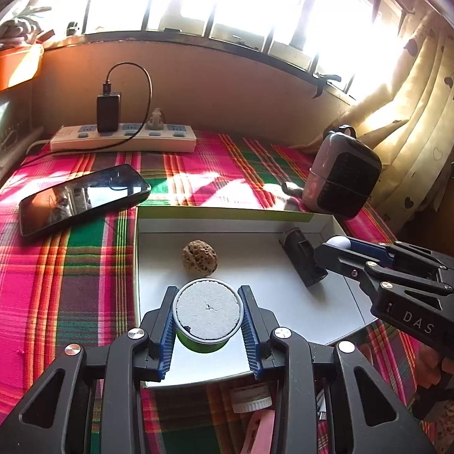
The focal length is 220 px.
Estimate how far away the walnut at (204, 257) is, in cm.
18.2
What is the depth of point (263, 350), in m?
0.071
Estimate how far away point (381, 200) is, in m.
0.577
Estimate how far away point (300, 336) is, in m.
0.074
